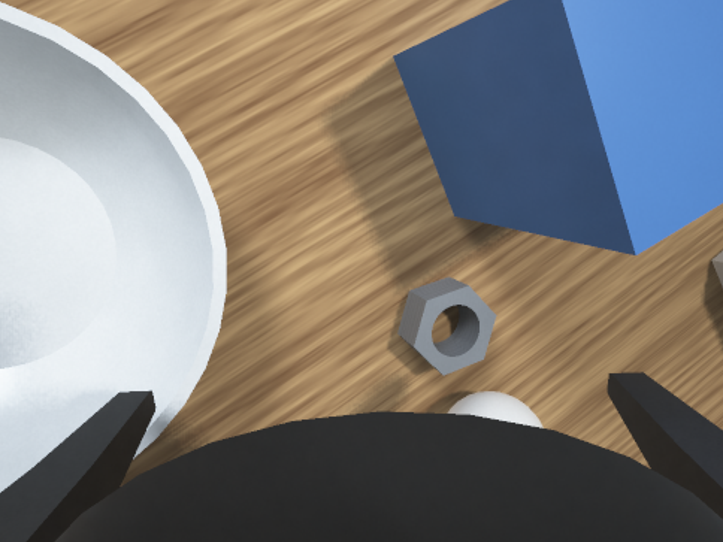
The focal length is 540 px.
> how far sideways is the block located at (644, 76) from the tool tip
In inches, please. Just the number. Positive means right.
1.9
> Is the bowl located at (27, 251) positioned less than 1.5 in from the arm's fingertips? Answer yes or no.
No
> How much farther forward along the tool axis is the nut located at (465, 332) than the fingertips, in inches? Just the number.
2.4
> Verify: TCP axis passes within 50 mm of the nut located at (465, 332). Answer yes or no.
Yes
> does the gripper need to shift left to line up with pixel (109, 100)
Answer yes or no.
Yes
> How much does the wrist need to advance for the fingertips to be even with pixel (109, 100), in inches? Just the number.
1.1
